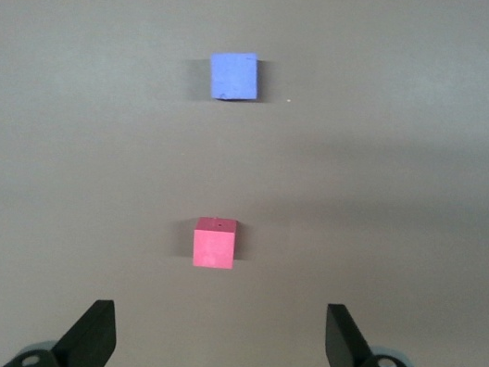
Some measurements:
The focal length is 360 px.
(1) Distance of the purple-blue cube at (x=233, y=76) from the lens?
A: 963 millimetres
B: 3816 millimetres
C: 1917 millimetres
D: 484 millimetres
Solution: D: 484 millimetres
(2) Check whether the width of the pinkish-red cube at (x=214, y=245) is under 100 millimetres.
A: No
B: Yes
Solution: B: Yes
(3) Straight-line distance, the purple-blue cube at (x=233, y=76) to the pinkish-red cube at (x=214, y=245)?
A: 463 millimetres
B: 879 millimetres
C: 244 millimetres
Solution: C: 244 millimetres
